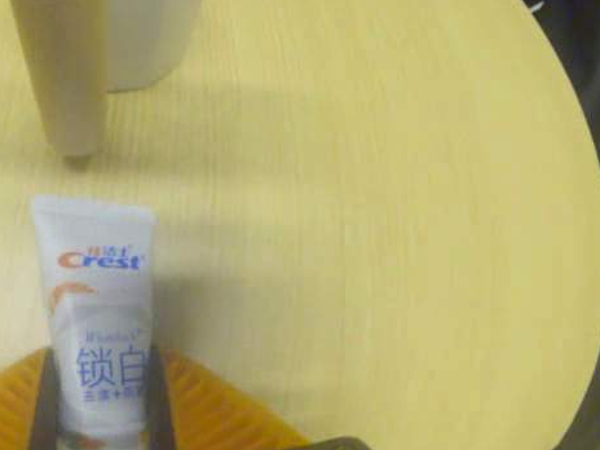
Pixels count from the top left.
Tell me the distance between the camera and pixel 92,142.
Answer:
Approx. 5.1in
What distance separates pixel 251,149 from the camera?
Answer:
Approx. 7.0in
What distance is pixel 188,256 from the camera at?
Answer:
Approx. 6.0in
Give the depth of pixel 177,140 relative to the camera.
Answer:
Approx. 6.5in
So how far away from us is pixel 254,188 in this picture?
Answer:
Approx. 6.8in
If I drew a straight line from pixel 254,188 to pixel 188,256, how long would it be?
Answer:
Approx. 1.7in
How far from the camera would you say pixel 206,360 is?
Answer:
Approx. 5.8in
